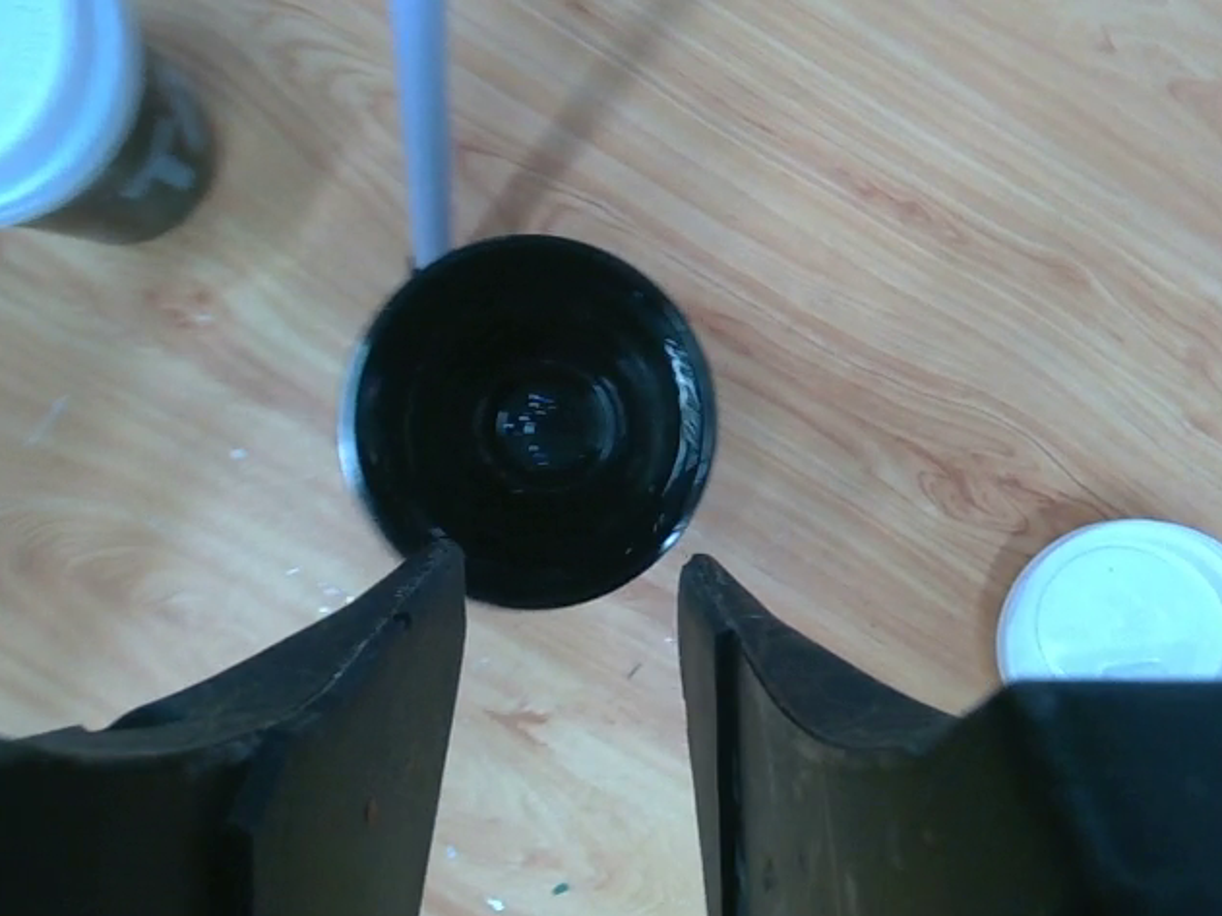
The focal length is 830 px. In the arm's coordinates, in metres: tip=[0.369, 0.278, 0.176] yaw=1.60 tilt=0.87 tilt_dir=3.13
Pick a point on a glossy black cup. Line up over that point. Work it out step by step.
Glossy black cup: at (527, 405)
Where the gripper would land: (570, 524)
Offset right in the picture ≈ -0.013 m
Offset up in the picture ≈ 0.034 m
Picture right, in the arm's axes = (cos(yaw), sin(yaw)) = (cos(1.60), sin(1.60)) = (-0.029, 1.000)
Picture up, in the arm's axes = (-sin(yaw), cos(yaw)) = (-1.000, -0.029)
Move = offset right * picture right + offset up * picture up = -0.013 * (-0.029, 1.000) + 0.034 * (-1.000, -0.029) = (-0.034, -0.014) m
New position = tip + move = (0.369, 0.278) + (-0.034, -0.014) = (0.335, 0.264) m
Length of the move = sqrt((-0.034)^2 + (-0.014)^2) = 0.037 m
Lined up already (within 0.02 m)? 0.037 >= 0.02, so no
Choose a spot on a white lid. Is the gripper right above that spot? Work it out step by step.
White lid: at (1137, 601)
Where the gripper would land: (570, 524)
Offset right in the picture ≈ 0.208 m
Offset up in the picture ≈ -0.036 m
Picture right, in the arm's axes = (cos(yaw), sin(yaw)) = (cos(1.60), sin(1.60)) = (-0.029, 1.000)
Picture up, in the arm's axes = (-sin(yaw), cos(yaw)) = (-1.000, -0.029)
Move = offset right * picture right + offset up * picture up = 0.208 * (-0.029, 1.000) + (-0.036) * (-1.000, -0.029) = (0.030, 0.209) m
New position = tip + move = (0.369, 0.278) + (0.030, 0.209) = (0.399, 0.487) m
Length of the move = sqrt(0.030^2 + 0.209^2) = 0.211 m
Lined up (within 0.02 m)? 0.211 >= 0.02, so no
